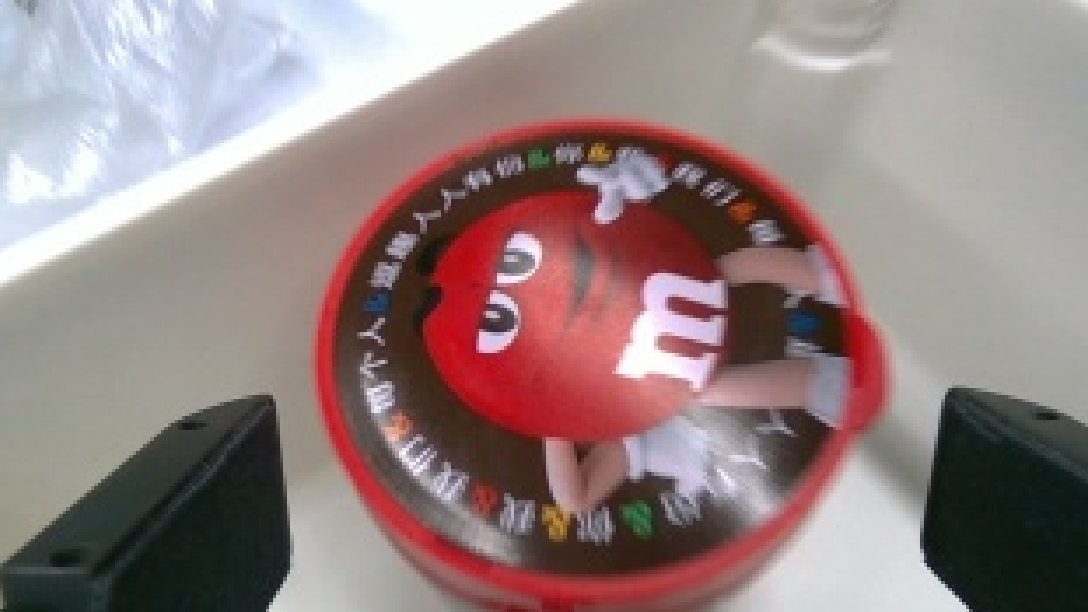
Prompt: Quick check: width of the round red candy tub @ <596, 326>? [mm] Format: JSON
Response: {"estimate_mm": 64}

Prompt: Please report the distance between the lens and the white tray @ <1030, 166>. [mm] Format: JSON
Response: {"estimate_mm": 123}

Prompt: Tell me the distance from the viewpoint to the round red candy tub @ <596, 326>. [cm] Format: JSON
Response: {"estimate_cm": 8.8}

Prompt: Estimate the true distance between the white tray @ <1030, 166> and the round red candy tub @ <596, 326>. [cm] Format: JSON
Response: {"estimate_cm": 8.6}

